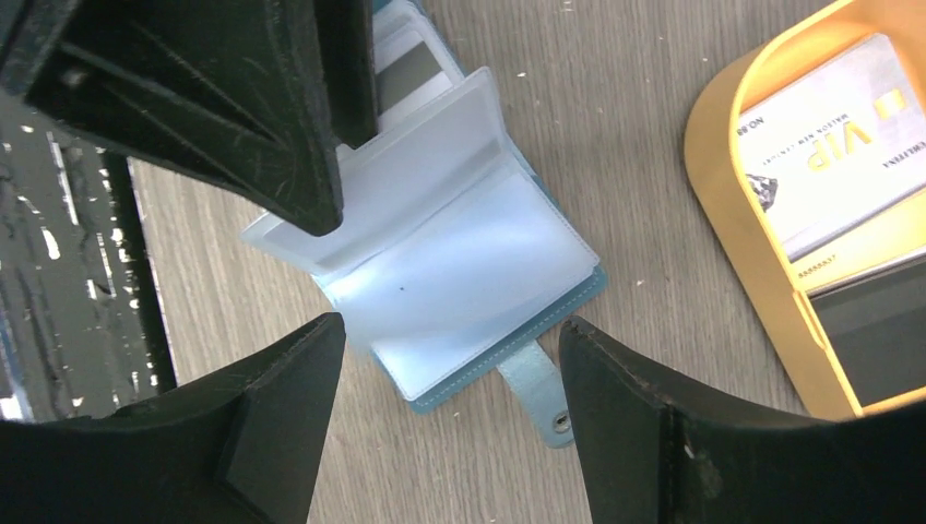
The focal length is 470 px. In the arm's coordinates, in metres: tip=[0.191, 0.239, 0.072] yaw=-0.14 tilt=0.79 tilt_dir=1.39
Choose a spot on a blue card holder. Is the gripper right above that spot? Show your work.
Blue card holder: pixel (454, 266)
Going straight down, the gripper lands at: (445, 301)
Offset right in the picture ≈ 0.004 m
Offset up in the picture ≈ 0.015 m
Picture right, in the arm's axes = (cos(yaw), sin(yaw)) = (cos(-0.14), sin(-0.14)) = (0.990, -0.140)
Picture up, in the arm's axes = (-sin(yaw), cos(yaw)) = (0.140, 0.990)
Move = offset right × picture right + offset up × picture up = 0.004 × (0.990, -0.140) + 0.015 × (0.140, 0.990) = (0.006, 0.014) m
Goal = tip + move = (0.191, 0.239) + (0.006, 0.014) = (0.197, 0.253) m
Distance to move = √(0.006² + 0.014²) = 0.015 m
Lined up (within 0.02 m)? 0.015 < 0.02, so yes
